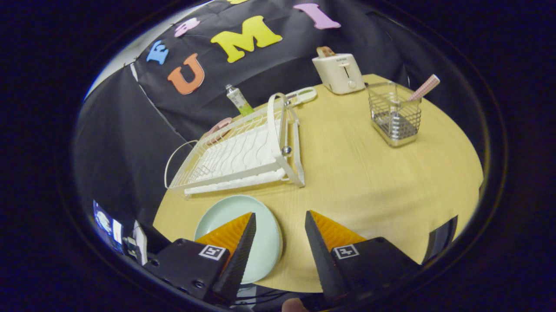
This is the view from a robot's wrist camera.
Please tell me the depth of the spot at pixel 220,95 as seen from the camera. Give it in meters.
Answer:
0.721
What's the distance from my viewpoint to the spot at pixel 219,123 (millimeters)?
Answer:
760
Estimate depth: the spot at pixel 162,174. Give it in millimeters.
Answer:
686
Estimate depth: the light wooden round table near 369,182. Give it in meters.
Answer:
0.184
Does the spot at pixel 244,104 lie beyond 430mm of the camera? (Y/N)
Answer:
Y
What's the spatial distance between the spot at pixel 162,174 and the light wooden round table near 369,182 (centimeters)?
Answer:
107.9
